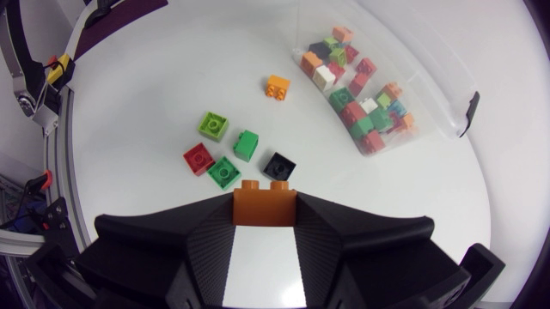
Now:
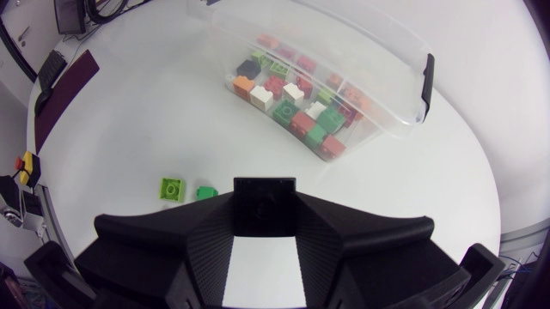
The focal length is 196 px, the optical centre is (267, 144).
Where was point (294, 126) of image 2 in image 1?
[347, 112]
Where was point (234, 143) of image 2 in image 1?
[285, 108]
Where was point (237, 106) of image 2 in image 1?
[297, 79]
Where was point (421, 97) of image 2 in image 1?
[465, 115]
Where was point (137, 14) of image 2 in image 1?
out of view
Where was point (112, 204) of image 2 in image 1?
[139, 125]
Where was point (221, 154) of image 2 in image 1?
[270, 114]
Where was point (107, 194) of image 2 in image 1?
[139, 114]
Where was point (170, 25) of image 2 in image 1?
out of view
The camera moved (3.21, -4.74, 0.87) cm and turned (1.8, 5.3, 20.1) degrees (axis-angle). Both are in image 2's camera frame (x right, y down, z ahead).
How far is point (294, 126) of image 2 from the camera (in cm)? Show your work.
Same point in image 1: (347, 112)
Lens distortion: too large to triangulate
Depth ≈ 27.7 cm
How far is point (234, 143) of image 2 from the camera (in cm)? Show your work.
Same point in image 1: (285, 108)
Lens distortion: small
Corrected for the turn = (285, 108) rotated by (-1.8, -5.3, -20.1) degrees = (255, 113)
Disparity in y = 113 - 143 = -30 px
Pixels from centre = 113 - 144 = -31 px
Depth = (focal length * move down - pixels from centre * move ahead) / disparity = (196 * (-4.74) - (-31) * 0.87) / (-30) = (-929.04 - (-26.97)) / (-30) = -902.07 / (-30) = 30.1 cm
